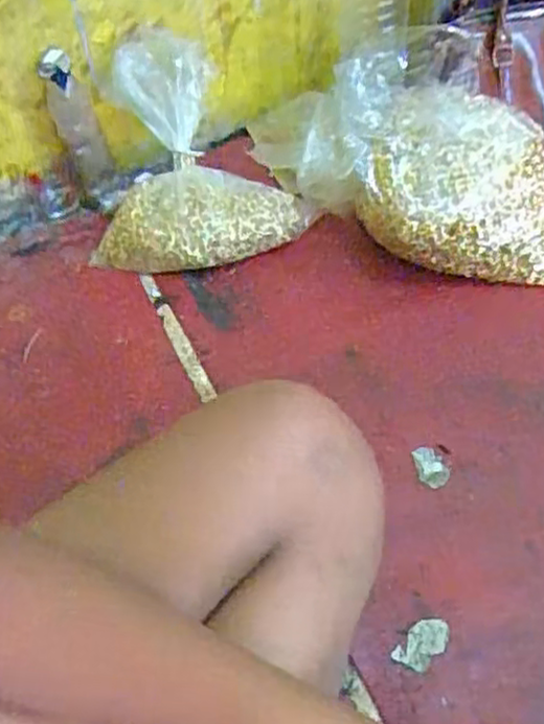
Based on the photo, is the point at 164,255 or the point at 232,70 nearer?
the point at 164,255

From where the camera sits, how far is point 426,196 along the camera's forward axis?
70.9 cm

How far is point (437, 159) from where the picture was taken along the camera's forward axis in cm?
71.8

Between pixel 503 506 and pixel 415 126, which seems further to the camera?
pixel 415 126

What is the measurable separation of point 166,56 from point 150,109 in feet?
0.218

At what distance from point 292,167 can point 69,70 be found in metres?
0.274

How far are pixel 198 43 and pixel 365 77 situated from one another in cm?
29.2

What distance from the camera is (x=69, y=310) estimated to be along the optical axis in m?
0.828

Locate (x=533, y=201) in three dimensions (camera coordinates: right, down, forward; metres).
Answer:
(0.250, -0.154, 0.741)

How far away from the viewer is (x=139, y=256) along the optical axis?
2.788 feet

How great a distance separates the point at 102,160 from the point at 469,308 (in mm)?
465

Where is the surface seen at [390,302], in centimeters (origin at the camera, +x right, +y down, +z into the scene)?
(12.2, -6.1, 78.5)

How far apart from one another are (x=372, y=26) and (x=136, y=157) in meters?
0.351

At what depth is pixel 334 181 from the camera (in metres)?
0.828

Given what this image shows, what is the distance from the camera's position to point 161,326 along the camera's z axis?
799mm

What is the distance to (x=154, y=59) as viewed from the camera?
2.720 ft

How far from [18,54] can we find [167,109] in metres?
0.170

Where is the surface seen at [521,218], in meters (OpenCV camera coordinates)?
(0.239, -0.137, 0.739)

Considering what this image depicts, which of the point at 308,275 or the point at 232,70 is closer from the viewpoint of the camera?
the point at 308,275

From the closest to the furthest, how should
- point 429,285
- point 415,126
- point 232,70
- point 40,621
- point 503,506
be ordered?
point 40,621 → point 503,506 → point 415,126 → point 429,285 → point 232,70

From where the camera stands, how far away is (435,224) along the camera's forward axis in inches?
28.48

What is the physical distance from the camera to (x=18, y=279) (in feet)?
2.890

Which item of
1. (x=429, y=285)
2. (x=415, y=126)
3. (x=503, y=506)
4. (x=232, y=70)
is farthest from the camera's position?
(x=232, y=70)
